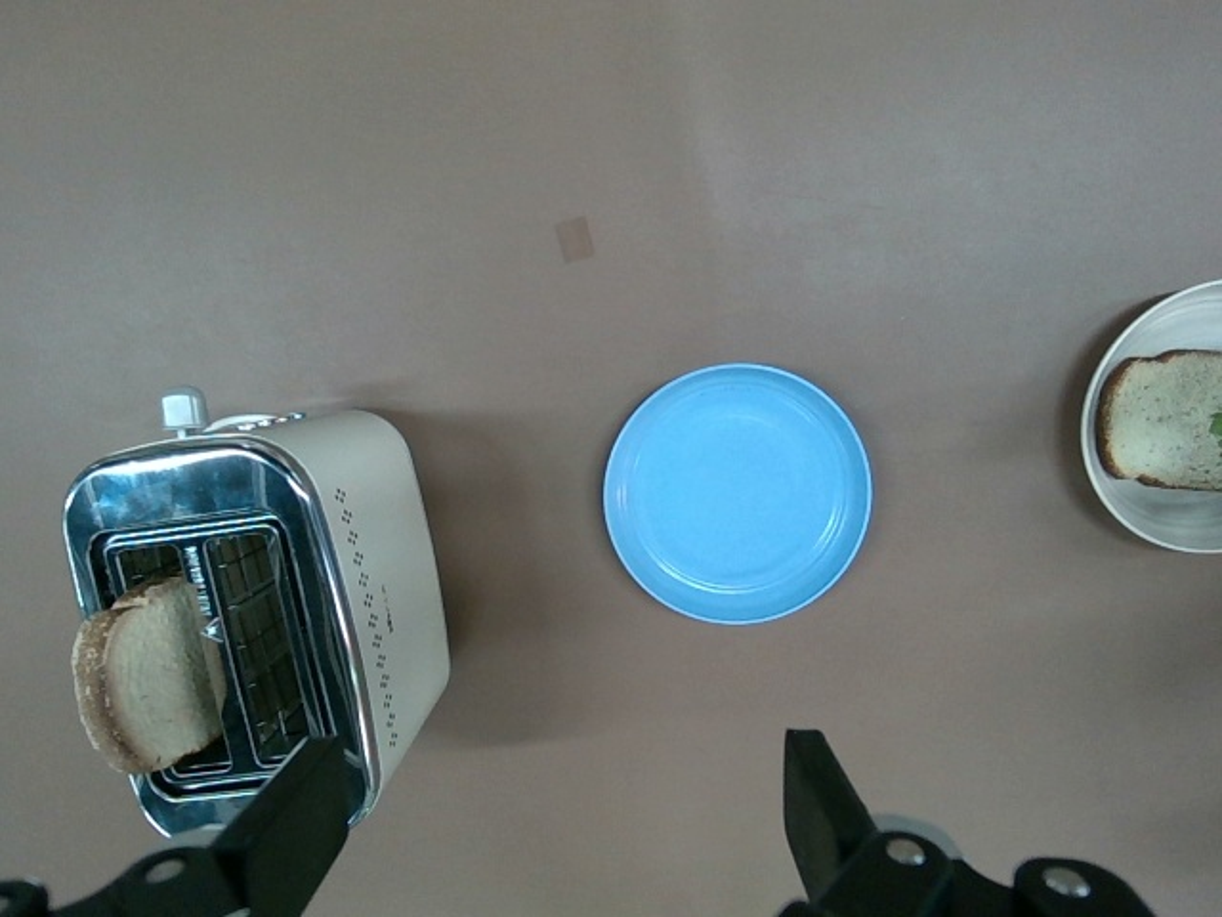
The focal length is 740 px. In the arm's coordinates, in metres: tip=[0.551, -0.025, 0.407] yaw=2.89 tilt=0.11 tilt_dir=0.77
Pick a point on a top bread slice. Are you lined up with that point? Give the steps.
Top bread slice: pixel (146, 667)
Going straight down, the gripper lands at: (635, 450)
Gap right in the image ~ -0.260 m
Gap up in the image ~ -0.083 m
Image right, in the arm's axes = (cos(yaw), sin(yaw)) = (cos(2.89), sin(2.89)) = (-0.969, 0.249)
Image up, in the arm's axes = (-sin(yaw), cos(yaw)) = (-0.249, -0.969)
Move = gap right * image right + gap up * image up = -0.260 * (-0.969, 0.249) + (-0.083) * (-0.249, -0.969) = (0.273, 0.016) m
Target = tip + move = (0.551, -0.025) + (0.273, 0.016) = (0.824, -0.009) m
Distance to move = sqrt(0.273**2 + 0.016**2) = 0.273 m
Lined up (within 0.02 m)? 0.273 >= 0.02, so no
